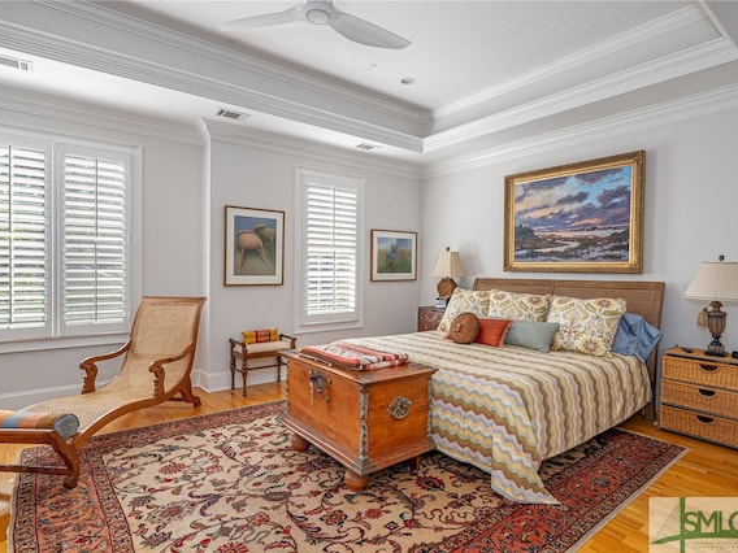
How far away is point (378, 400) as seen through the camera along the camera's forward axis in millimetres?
2555

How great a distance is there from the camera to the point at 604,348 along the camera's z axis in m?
3.47

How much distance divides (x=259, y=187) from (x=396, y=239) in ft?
6.86

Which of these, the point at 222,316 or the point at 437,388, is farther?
the point at 222,316

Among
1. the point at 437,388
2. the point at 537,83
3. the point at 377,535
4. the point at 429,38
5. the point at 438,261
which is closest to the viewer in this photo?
the point at 377,535

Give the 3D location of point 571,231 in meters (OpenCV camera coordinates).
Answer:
(2.13, -0.47, 4.52)

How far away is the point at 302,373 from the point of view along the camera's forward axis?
3.10 m

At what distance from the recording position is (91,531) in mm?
2130

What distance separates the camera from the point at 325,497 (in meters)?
2.45

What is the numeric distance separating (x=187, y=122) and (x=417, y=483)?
13.3 ft

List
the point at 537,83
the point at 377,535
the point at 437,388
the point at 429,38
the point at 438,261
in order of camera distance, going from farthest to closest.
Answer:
the point at 438,261
the point at 537,83
the point at 429,38
the point at 437,388
the point at 377,535

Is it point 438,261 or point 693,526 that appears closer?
point 693,526

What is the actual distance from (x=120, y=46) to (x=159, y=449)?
3072mm

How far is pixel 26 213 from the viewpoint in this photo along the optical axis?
3.76 metres

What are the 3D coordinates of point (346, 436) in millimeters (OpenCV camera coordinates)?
(-140, 990, 2630)

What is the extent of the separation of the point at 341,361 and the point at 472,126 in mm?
3215

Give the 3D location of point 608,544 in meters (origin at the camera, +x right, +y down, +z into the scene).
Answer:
(1.16, 1.29, 2.06)

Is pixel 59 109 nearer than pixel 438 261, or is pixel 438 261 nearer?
pixel 59 109

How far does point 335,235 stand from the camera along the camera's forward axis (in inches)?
216

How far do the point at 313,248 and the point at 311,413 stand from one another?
266cm

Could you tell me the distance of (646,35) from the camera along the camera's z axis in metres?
3.36

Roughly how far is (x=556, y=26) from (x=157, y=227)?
13.6ft

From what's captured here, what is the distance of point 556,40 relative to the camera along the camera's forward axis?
3566 millimetres
